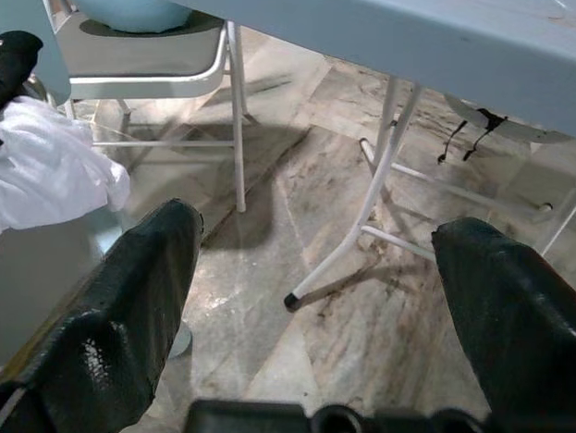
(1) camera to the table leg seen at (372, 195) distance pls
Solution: 31.3 inches.
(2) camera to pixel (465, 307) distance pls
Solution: 3.4 inches.
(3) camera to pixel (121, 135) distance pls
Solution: 45.7 inches.
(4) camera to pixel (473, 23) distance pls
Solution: 7.8 inches.
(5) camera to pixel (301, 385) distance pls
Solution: 30.9 inches.
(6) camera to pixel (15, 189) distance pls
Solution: 12.7 inches.
